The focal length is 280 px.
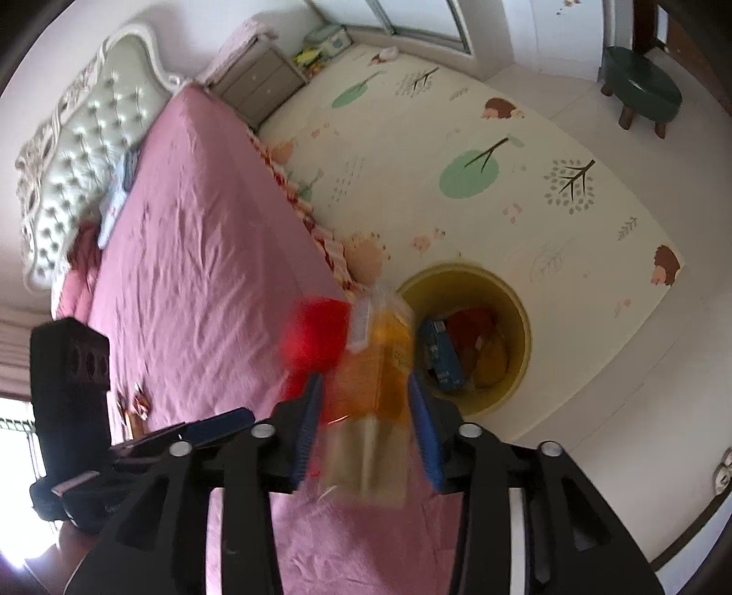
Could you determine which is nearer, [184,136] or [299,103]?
[184,136]

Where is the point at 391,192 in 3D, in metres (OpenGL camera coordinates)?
(0.088, 0.374, -0.858)

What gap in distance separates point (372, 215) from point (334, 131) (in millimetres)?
501

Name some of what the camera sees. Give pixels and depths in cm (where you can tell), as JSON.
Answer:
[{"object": "green stool", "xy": [640, 87]}, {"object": "blurred orange bottle", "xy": [380, 362]}, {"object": "patterned play mat", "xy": [458, 137], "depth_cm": 78.0}, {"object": "pink bed", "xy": [192, 256], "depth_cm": 43.3}]

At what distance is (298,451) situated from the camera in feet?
0.24

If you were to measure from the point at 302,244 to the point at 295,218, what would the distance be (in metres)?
0.13

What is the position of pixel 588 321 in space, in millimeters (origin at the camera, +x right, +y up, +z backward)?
(572, -34, -552)

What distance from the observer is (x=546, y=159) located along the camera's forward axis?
63.8 centimetres

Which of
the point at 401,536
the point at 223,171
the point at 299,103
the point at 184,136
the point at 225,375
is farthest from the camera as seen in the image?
the point at 299,103

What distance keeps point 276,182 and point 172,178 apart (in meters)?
0.32

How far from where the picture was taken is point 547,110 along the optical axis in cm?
64.4

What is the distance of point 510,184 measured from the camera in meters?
0.69

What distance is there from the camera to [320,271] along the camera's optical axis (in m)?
0.53

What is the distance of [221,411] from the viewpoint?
0.33 metres

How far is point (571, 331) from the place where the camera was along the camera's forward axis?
57.2 cm

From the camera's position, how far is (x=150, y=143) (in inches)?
38.37

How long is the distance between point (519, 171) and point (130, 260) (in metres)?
1.24

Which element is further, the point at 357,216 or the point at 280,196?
the point at 357,216
